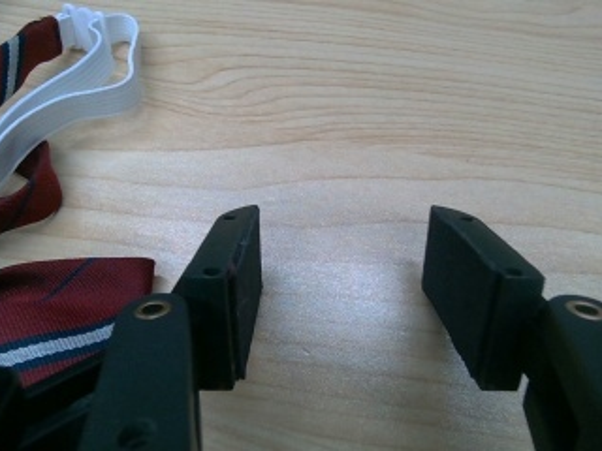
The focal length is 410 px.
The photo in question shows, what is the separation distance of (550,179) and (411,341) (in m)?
0.071

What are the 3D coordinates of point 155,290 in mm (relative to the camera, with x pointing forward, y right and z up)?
(111, -39, -17)

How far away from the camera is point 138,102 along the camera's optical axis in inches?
5.58

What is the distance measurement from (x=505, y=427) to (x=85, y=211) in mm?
126

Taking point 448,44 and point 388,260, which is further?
point 448,44

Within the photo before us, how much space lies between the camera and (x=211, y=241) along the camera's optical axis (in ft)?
0.265

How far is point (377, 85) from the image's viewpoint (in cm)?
14.8

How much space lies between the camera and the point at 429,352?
0.102 m

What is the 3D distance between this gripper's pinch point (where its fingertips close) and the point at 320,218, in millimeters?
13

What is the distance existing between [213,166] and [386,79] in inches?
2.80

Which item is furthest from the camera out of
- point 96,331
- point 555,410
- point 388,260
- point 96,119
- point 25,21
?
point 25,21

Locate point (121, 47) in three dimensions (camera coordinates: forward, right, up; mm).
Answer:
(160, -70, 69)

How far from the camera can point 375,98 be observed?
145 millimetres

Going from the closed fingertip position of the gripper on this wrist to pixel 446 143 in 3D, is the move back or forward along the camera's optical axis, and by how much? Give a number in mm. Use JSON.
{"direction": "forward", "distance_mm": 22}

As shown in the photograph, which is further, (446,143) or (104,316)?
(446,143)

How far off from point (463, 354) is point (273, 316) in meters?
0.048

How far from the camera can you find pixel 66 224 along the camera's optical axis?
0.120m

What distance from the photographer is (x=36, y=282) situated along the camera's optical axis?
0.102 m

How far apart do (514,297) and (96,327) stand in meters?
0.088

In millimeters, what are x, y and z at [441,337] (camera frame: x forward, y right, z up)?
(104, 36, -29)

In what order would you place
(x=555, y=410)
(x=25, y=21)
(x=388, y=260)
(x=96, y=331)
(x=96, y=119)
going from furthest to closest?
(x=25, y=21) > (x=96, y=119) > (x=388, y=260) > (x=96, y=331) > (x=555, y=410)

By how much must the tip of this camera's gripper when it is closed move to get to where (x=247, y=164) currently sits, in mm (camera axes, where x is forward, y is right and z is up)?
(19, -28, 26)

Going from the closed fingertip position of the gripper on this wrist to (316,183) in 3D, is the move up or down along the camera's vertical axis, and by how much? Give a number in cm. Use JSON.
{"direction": "up", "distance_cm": 2.0}

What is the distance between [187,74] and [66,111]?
0.044 meters

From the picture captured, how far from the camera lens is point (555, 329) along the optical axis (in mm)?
60

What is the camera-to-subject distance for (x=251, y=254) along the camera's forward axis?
3.32 inches

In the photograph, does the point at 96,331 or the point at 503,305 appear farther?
the point at 96,331
